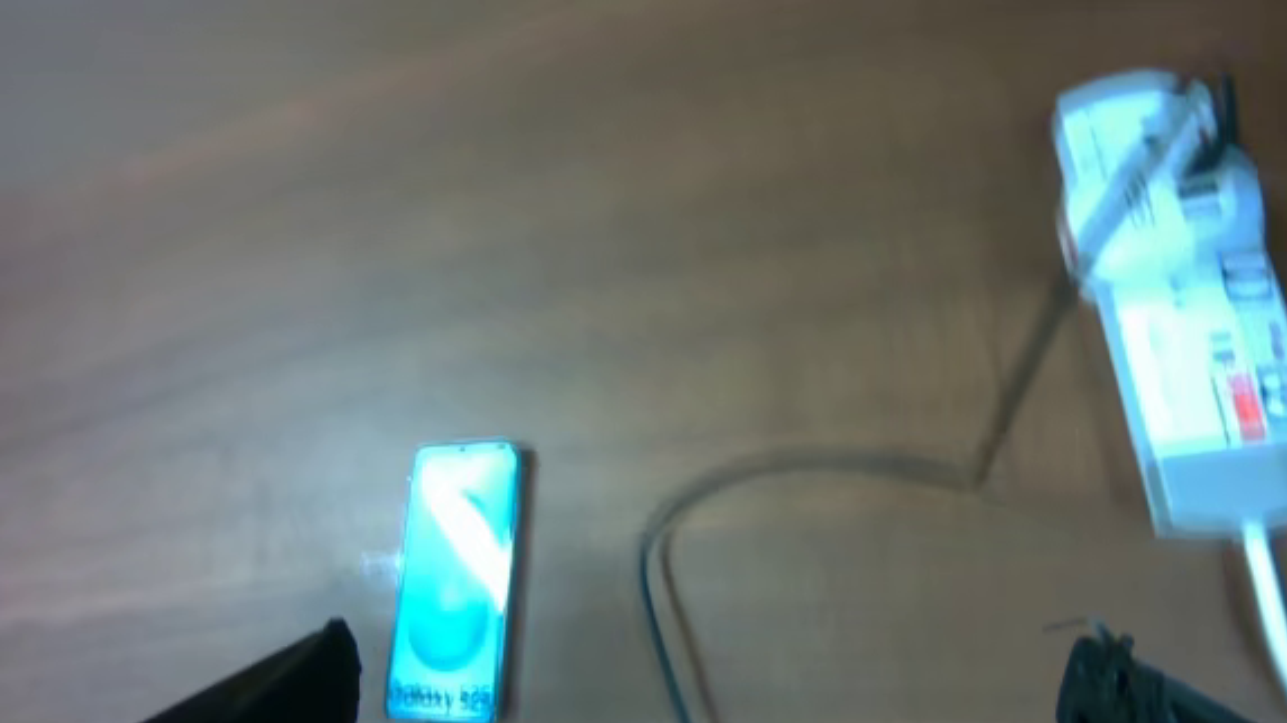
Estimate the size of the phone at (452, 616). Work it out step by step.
Physical span ≈ 14.8 cm
Edge pixels: (441, 721), (473, 442)
Apparent span = √((473 - 441)² + (721 - 442)²) = 281 px
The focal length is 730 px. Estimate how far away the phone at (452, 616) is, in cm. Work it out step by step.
Distance = focal length · physical span / apparent span = 730 · 14.8 / 281 = 38.4 cm
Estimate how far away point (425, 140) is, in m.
0.516
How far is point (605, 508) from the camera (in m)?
0.388
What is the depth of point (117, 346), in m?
0.547
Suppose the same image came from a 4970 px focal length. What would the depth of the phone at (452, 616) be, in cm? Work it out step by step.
Distance = focal length · physical span / apparent span = 4970 · 14.8 / 281 = 261.8 cm
